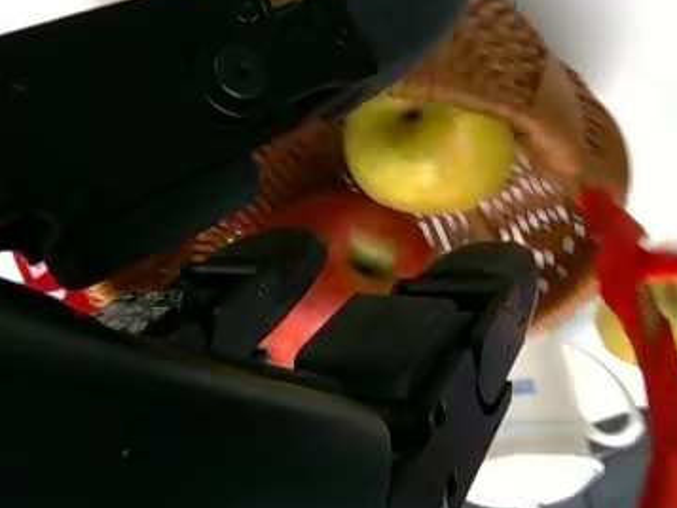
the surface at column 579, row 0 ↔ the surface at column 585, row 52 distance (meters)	0.04
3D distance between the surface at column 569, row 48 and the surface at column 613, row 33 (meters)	0.02
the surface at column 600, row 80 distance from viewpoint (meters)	0.36
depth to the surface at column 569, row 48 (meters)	0.34
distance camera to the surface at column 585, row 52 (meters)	0.34
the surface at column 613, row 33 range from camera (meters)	0.33
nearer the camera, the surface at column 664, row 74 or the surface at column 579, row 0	surface at column 579, row 0
